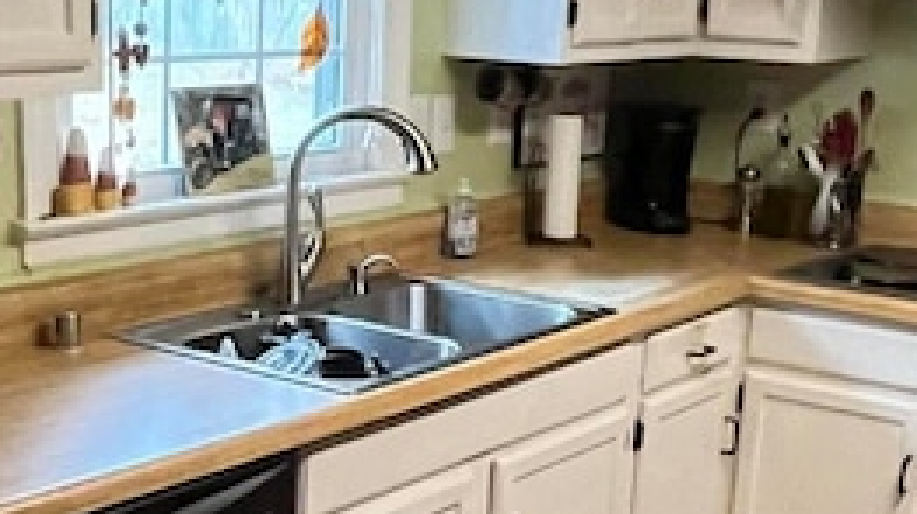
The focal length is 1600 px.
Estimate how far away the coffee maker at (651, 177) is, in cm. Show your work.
Opposite edges: (651, 102), (651, 235)
Physical size ≈ 33.3 cm
Size in the image = 235 - 102 = 133 px
Distance from the camera = focal length · physical size / size in the image = 1600 · 33.3 / 133 = 400.6 cm
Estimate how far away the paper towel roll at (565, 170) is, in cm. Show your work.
Opposite edges: (565, 111), (558, 246)
Physical size ≈ 31.4 cm
Size in the image = √((565 - 558)² + (246 - 111)²) = 135 px
Distance from the camera = focal length · physical size / size in the image = 1600 · 31.4 / 135 = 372.1 cm
